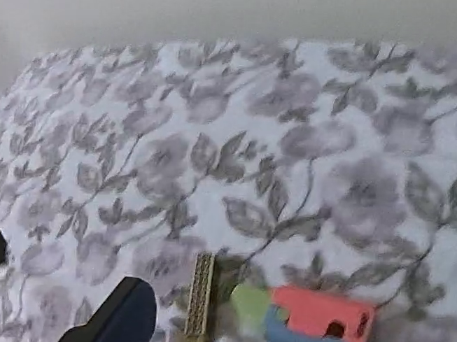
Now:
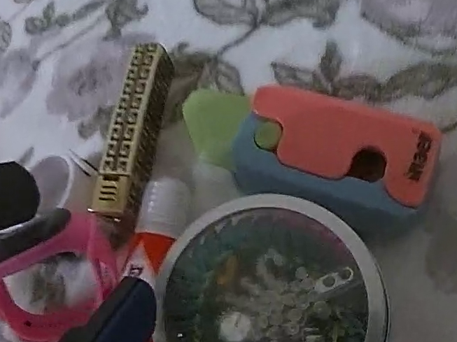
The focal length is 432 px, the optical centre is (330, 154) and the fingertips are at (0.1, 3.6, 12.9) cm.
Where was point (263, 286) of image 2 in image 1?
out of view
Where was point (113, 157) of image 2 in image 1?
[192, 324]
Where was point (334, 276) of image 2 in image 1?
out of view
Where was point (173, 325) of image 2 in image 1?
out of view
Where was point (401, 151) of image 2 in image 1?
[352, 322]
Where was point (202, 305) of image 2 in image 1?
out of view
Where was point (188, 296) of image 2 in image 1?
out of view
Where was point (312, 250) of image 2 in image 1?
out of view
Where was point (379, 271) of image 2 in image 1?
out of view
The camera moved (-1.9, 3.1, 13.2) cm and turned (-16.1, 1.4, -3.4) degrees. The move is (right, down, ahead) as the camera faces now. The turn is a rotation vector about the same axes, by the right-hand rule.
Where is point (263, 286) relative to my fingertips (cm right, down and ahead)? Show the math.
Match in image 1: out of view, so can't triangulate
Estimated depth ~ 12.0 cm
Right of the camera ~ -2.0 cm
Down from the camera ~ 3.8 cm
Offset = (right, down, depth) - fingertips = (-2.0, 3.8, 12.0) - (0.1, 3.6, 12.9) = (-2.1, 0.2, -0.9) cm
Between the fingers? maybe
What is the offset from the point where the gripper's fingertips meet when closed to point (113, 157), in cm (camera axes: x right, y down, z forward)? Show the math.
Match in image 1: (192, 324)
Lens distortion: large, but it mostly cancels out here
With the camera's turn undone = (192, 324) rotated by (16.1, -1.4, 3.4) degrees = (184, 187)
Parallax in x = 184 - 113 = 71 px
Pixels from centre = 184 - 330 = -146 px
Depth = (focal length * move right - pixels from centre * move ahead) / parallax = (432 * (-1.9) - (-146) * 13.2) / 71 = (-820.8 - (-1927.2)) / 71 = 1106.4 / 71 = 15.6 cm
Right of the camera ~ -8.7 cm
Down from the camera ~ 0.1 cm
Offset = (right, down, depth) - fingertips = (-8.7, 0.1, 15.6) - (0.1, 3.6, 12.9) = (-8.8, -3.5, 2.7) cm
Between the fingers? no
